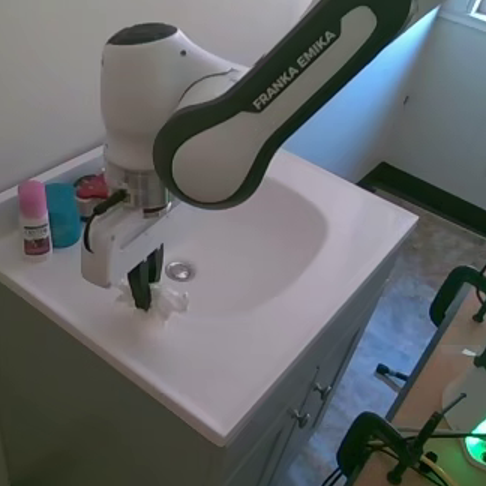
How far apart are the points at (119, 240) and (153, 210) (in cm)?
5.7
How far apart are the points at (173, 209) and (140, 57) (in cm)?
21.1
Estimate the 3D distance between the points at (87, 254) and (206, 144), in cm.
20.6
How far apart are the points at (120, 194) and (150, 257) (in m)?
0.123
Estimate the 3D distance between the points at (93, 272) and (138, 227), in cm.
7.3
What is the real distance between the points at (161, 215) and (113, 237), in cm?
9.8
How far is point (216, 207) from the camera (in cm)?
55.0
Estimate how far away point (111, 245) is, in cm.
63.1
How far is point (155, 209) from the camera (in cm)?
67.0
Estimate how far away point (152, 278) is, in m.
0.763
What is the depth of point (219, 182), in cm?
51.9
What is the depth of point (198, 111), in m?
0.506
